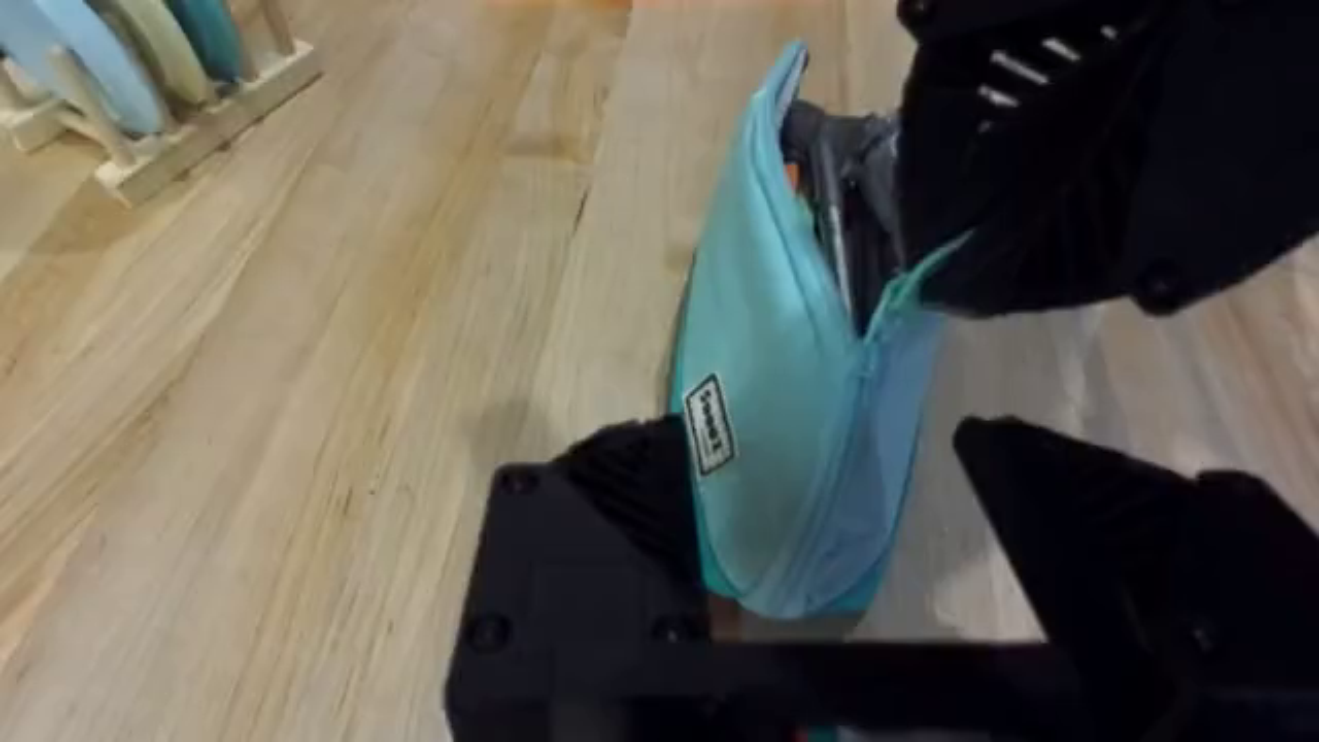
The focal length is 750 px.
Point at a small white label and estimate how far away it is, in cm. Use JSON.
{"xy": [707, 409], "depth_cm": 25.8}
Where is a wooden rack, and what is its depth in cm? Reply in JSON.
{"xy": [153, 157], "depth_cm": 34.2}
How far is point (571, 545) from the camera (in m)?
0.124
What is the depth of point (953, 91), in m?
0.160
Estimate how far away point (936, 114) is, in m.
0.165
